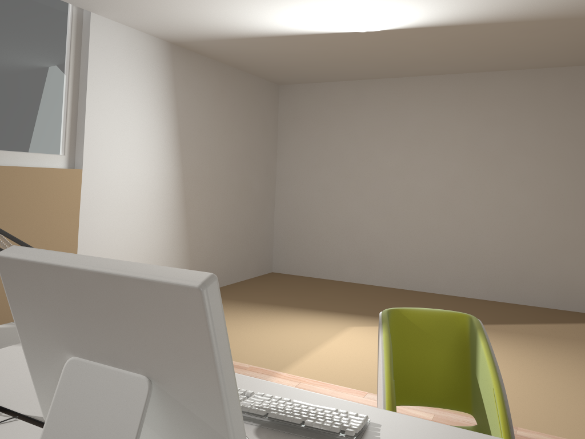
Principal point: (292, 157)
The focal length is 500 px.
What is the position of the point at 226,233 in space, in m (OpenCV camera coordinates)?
(-0.79, 0.91, 6.02)

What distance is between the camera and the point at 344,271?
653 cm

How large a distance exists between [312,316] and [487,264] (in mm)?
2283

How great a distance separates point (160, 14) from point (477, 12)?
2.57m

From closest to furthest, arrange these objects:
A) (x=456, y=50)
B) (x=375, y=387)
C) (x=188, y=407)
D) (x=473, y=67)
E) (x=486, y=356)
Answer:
1. (x=188, y=407)
2. (x=486, y=356)
3. (x=375, y=387)
4. (x=456, y=50)
5. (x=473, y=67)

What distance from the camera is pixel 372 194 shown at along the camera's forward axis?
6.43 m

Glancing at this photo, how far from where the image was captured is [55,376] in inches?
36.5

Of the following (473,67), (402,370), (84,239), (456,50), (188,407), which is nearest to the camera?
(188,407)

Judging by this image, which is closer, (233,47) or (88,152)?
(88,152)

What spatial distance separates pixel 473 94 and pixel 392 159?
1234 millimetres

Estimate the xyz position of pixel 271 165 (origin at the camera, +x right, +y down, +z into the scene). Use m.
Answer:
(-0.29, 0.11, 6.97)

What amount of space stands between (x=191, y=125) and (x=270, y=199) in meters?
1.96

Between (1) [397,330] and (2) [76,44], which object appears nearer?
(1) [397,330]

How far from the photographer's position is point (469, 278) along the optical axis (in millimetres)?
5837

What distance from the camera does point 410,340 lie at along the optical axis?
5.96ft

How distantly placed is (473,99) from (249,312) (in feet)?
11.6

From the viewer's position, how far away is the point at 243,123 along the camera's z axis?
20.7ft

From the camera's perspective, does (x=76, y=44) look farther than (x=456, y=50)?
No

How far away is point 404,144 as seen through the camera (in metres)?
6.28

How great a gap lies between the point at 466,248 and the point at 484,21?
284 centimetres

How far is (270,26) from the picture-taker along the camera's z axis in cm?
443

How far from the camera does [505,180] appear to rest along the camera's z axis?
5.72 meters

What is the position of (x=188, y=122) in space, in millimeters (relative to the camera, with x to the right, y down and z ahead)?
(-1112, -376, 5361)
